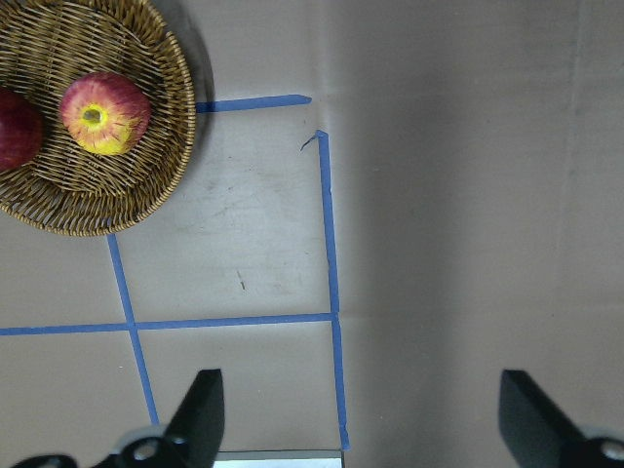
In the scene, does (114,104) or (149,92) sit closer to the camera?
(114,104)

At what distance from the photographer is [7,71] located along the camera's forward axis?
0.435 m

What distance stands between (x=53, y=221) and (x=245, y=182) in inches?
7.67

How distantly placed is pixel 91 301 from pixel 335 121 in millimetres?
344

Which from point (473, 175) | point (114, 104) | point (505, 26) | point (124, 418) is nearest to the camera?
point (114, 104)

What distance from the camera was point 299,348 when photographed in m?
0.529

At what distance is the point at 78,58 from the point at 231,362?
1.178 feet

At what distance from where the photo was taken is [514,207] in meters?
0.465

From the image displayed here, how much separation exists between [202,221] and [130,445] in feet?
1.293

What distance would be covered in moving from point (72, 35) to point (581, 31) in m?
0.466

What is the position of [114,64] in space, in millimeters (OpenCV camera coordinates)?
(-194, -159, 428)

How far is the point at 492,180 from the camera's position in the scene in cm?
45.7

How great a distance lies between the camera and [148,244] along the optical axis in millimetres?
494

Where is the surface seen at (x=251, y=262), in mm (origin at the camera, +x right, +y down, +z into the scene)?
(-76, 31, 497)

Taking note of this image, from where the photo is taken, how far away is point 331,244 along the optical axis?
486 mm

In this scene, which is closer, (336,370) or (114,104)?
(114,104)

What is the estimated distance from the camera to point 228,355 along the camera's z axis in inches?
21.15

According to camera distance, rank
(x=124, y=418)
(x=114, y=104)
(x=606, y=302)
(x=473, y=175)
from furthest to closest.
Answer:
(x=124, y=418) > (x=606, y=302) > (x=473, y=175) > (x=114, y=104)

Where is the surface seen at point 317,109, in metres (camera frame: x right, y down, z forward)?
(-0.003, -0.120, 0.441)

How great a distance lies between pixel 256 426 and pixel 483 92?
0.464m

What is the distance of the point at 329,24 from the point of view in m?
0.415

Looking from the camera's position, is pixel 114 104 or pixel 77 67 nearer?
pixel 114 104

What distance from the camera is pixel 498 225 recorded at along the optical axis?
1.548ft
